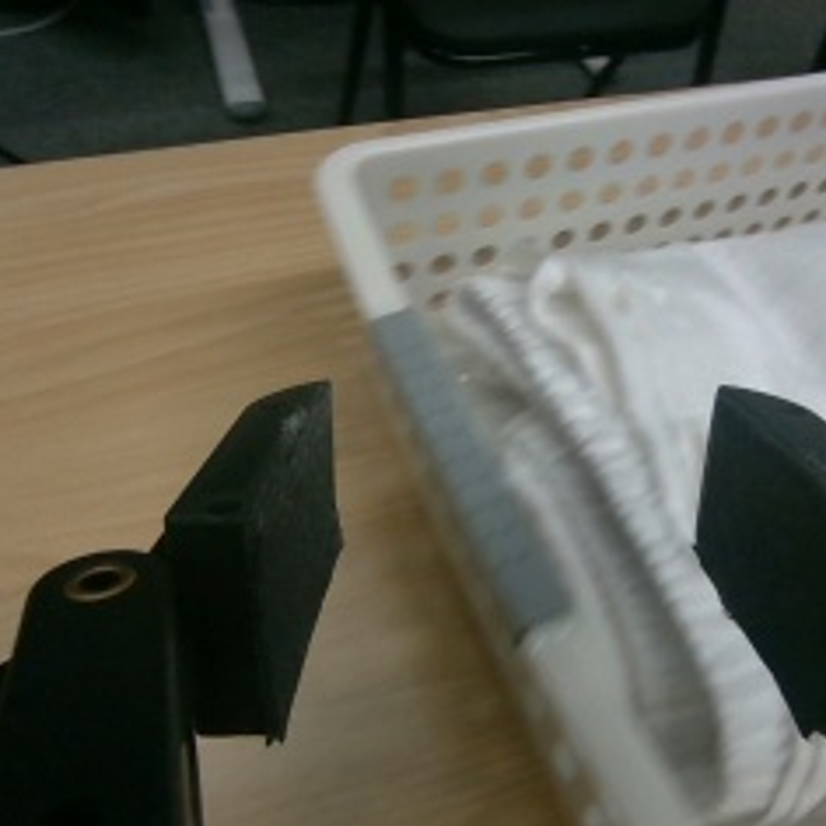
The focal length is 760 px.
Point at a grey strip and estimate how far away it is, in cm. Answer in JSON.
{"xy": [519, 568], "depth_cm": 13.7}
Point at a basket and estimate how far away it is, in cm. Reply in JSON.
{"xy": [764, 155], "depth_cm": 27.2}
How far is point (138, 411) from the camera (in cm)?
25.0
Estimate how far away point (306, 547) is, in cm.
8.9
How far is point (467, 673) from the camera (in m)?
0.207
